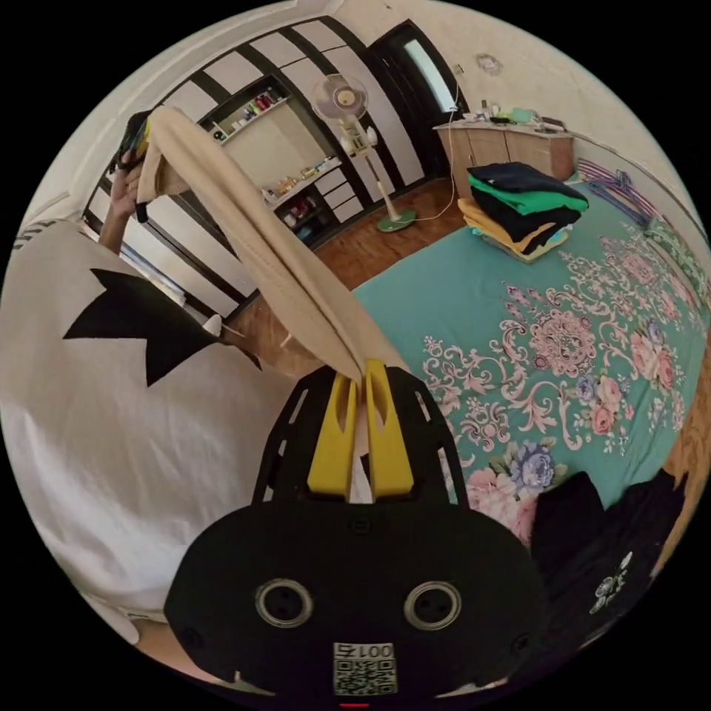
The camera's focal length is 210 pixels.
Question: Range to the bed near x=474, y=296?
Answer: 0.6 metres or so.

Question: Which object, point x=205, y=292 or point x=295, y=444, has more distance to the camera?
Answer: Point x=205, y=292, it's more distant.

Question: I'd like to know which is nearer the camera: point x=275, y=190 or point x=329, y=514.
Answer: It's point x=329, y=514.

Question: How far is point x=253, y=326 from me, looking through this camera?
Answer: The depth is 2.5 metres.

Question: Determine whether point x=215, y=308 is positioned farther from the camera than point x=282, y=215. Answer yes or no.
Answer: yes

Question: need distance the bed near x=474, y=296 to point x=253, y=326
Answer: 2.6 metres or so.

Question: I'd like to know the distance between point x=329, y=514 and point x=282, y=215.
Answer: About 3.1 metres apart.

